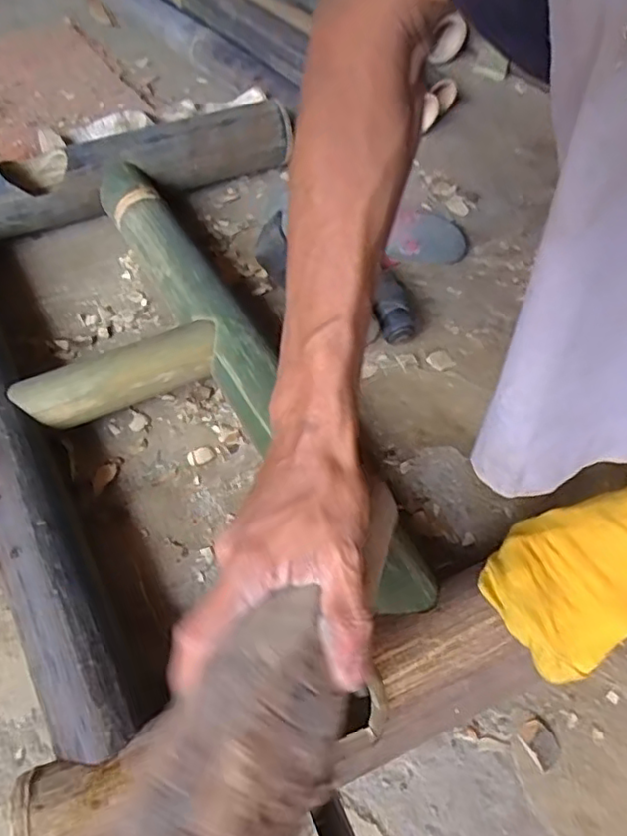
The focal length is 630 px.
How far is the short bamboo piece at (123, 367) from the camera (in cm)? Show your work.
Endpoints: (10, 400), (215, 326)
Physical size ≈ 19.3 cm
Apparent size = √((215 - 10)² + (400 - 326)²) = 218 px
Depth = focal length × physical size / apparent size = 630 × 19.3 / 218 = 55.8 cm
